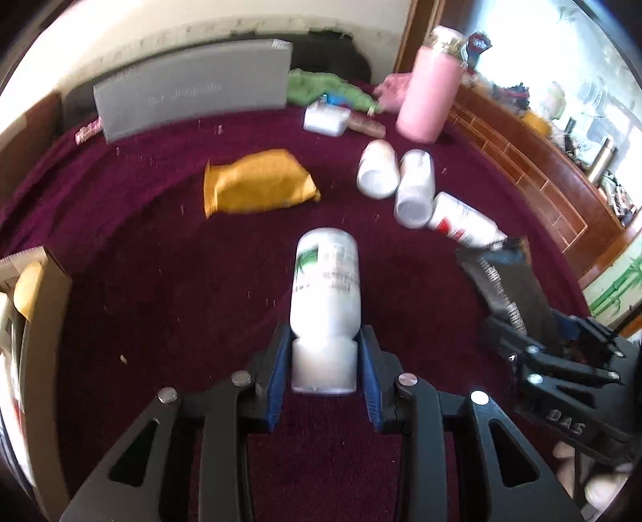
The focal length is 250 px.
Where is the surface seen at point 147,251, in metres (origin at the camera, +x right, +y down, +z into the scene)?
(-0.122, -0.014, 0.139)

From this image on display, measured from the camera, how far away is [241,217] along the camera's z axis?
16.6 centimetres

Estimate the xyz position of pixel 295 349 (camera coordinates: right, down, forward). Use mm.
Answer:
(-11, 32, 98)

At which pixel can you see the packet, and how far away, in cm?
[502,281], 13.2 cm

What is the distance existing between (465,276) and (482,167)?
23.4cm

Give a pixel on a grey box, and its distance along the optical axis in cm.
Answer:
(193, 92), 22.5 cm

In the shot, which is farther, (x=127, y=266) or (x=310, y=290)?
(x=127, y=266)

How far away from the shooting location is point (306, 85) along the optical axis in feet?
1.10

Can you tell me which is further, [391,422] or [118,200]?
[118,200]

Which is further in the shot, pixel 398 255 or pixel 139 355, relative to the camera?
pixel 398 255

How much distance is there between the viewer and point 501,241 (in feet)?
0.53

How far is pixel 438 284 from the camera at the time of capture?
0.520ft

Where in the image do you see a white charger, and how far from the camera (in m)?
(325, 119), 0.247 m

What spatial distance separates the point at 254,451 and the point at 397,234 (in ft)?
0.55

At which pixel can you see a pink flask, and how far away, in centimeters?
(429,94), 23.5 centimeters

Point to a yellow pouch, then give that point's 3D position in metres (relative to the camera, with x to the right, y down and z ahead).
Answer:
(257, 183), at (-0.044, -0.060, 0.156)

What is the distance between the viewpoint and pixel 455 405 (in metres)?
0.06

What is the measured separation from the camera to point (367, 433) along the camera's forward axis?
0.332 ft

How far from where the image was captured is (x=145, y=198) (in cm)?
16.5

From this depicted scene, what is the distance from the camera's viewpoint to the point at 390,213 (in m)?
0.19

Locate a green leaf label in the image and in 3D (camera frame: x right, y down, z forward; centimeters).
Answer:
(326, 281), at (0.2, 0.4, 10.6)

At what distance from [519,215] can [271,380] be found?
33.4 centimetres

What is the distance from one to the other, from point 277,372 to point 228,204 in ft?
0.39
